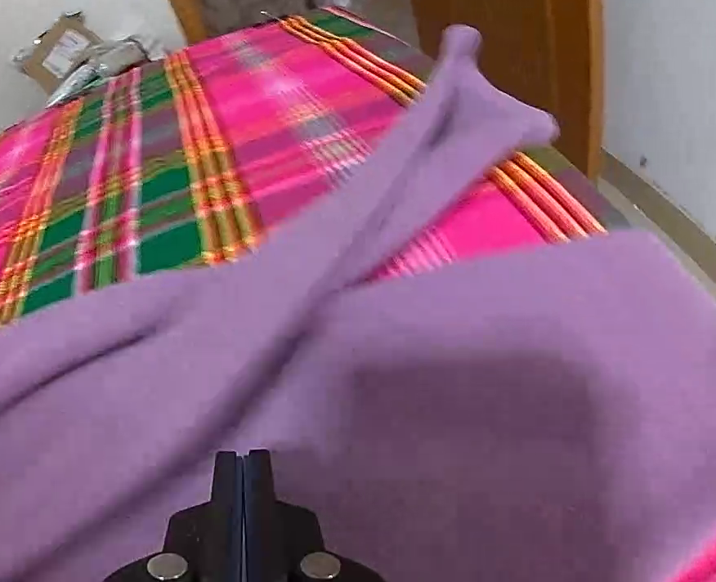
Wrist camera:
The scene depth at point column 113, row 208 is 291 mm.
The segment joining point column 113, row 208 and point column 134, row 336 has a length of 150 mm.
The distance between the lens and point column 154, row 241 is 251 mm.
The camera sees point column 544, row 198 at a depth of 224 mm.
The distance from point column 544, row 198 to point column 38, row 506 is 244 mm.
The depth of point column 38, row 506 is 132 mm.
